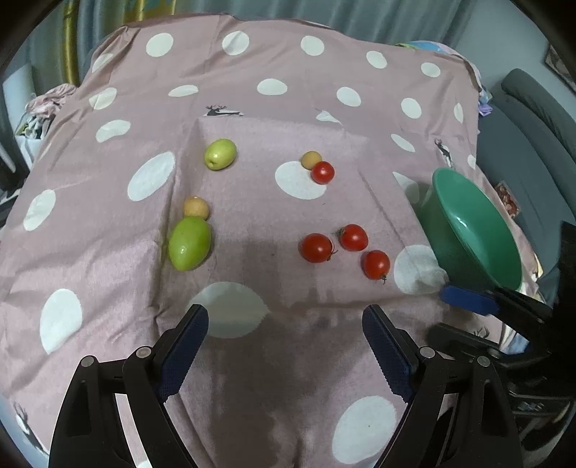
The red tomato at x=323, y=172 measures 28 millimetres across.
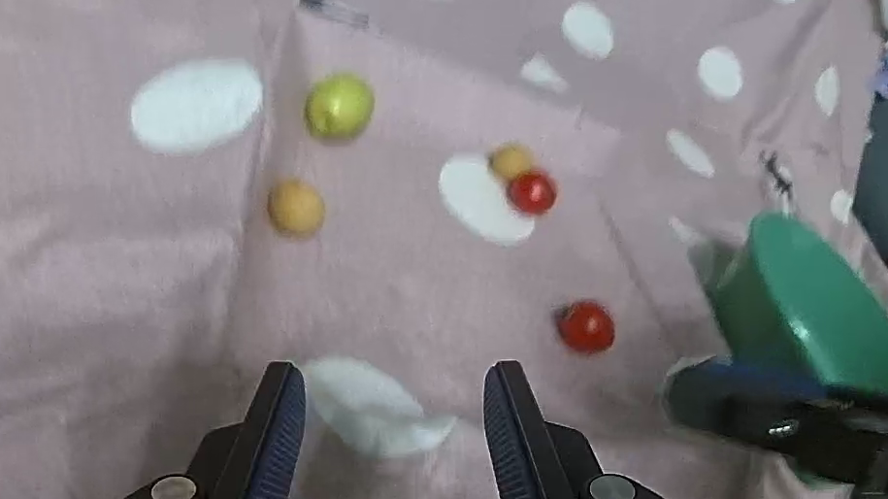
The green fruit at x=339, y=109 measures 38 millimetres across.
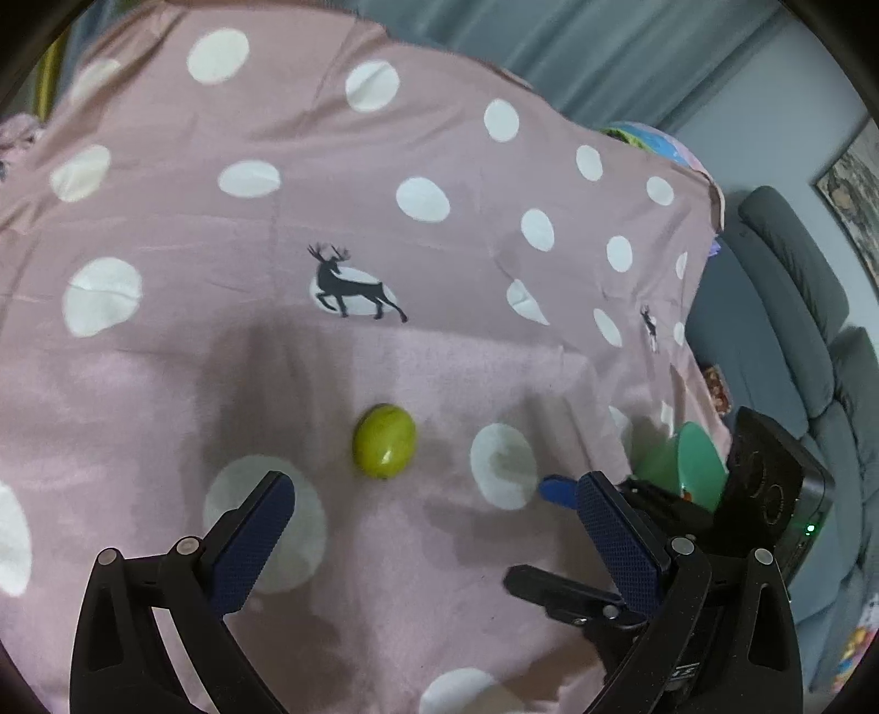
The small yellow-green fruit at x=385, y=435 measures 38 millimetres across.
